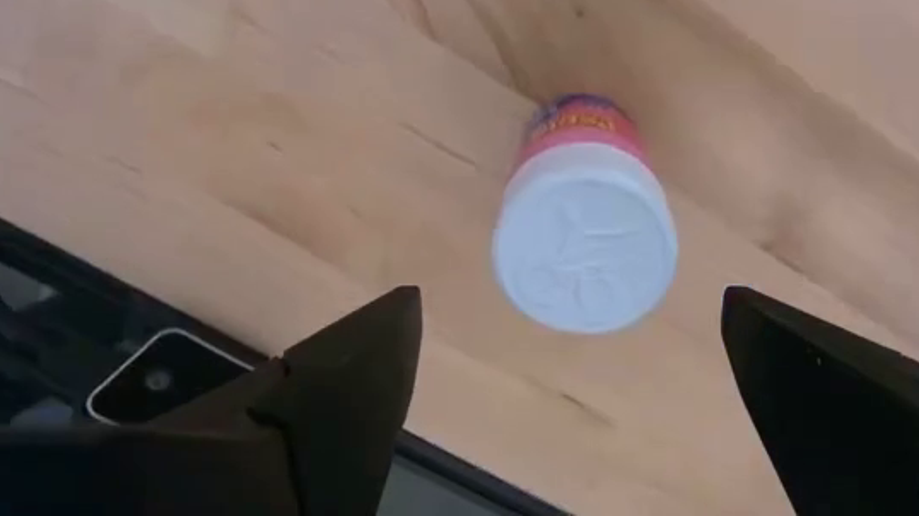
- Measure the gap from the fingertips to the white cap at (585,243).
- 0.5 in
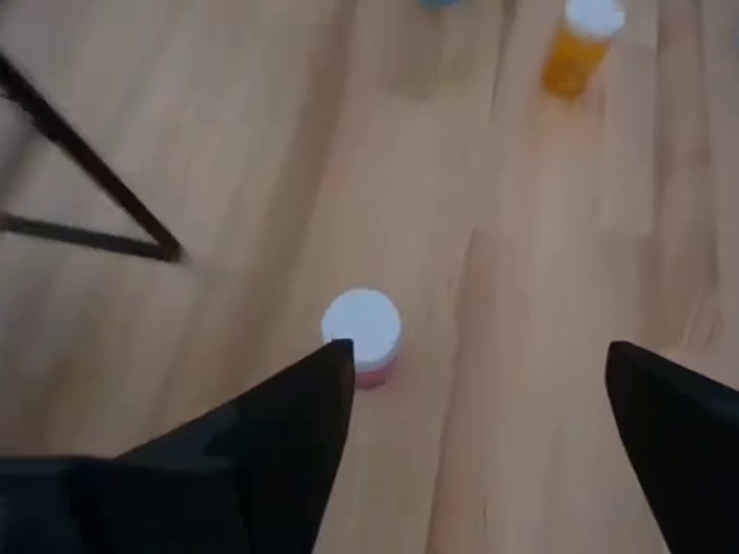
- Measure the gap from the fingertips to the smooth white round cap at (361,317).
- 5.6 in
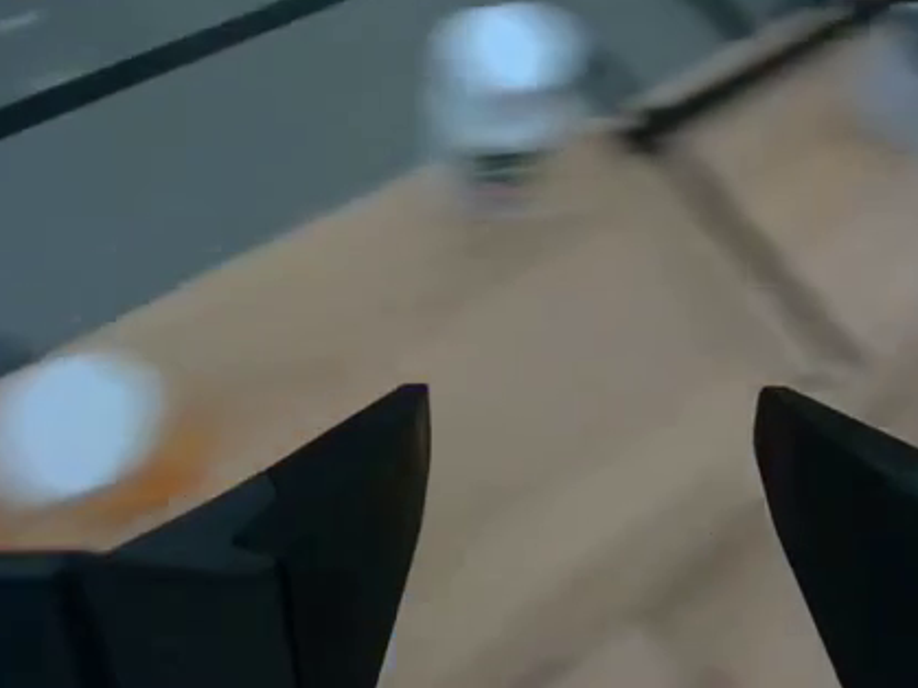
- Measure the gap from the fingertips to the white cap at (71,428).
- 8.4 in
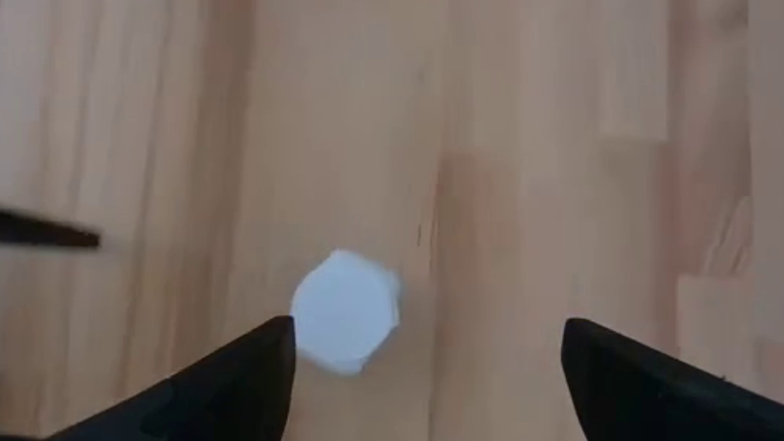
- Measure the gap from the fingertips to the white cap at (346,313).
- 3.8 in
